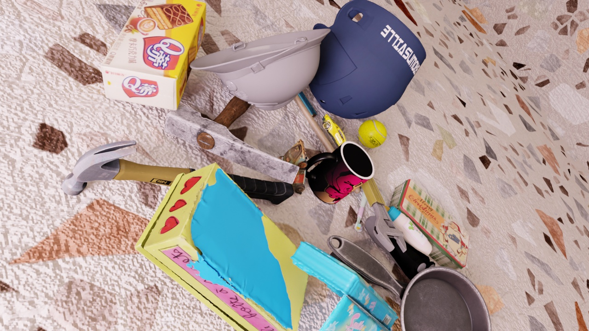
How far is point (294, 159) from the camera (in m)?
0.713
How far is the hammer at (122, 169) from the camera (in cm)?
59.9
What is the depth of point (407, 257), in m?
0.791
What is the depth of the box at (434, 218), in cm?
93.7
